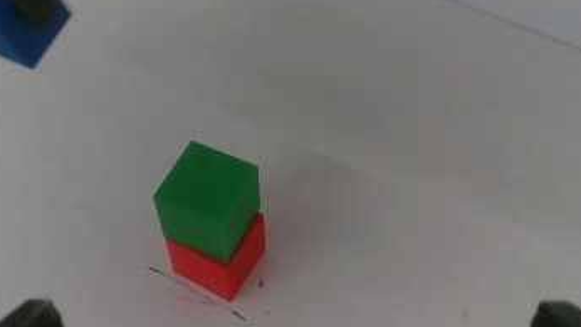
Depth reading at the surface at (202, 47)?
a: 2069 millimetres b: 396 millimetres c: 687 millimetres d: 1192 millimetres

c

Depth reading at the surface at (509, 64)?
a: 677 millimetres b: 1166 millimetres

a

Depth reading at the surface at (103, 71)?
a: 668 millimetres b: 459 millimetres

a

Depth reading at the surface at (204, 99)?
a: 223 millimetres b: 649 millimetres c: 1106 millimetres d: 381 millimetres

b

Depth reading at the surface at (59, 158)?
a: 611 millimetres b: 366 millimetres

a

Depth reading at the surface at (365, 193)?
a: 1715 millimetres b: 1010 millimetres c: 595 millimetres d: 350 millimetres

c

What is the Euclidean distance between the surface at (103, 71) and the surface at (509, 64)?
a: 359 millimetres b: 539 millimetres

a

Give me the range from the camera to the surface at (237, 134).
a: 1110 millimetres b: 354 millimetres c: 200 millimetres d: 626 millimetres

d

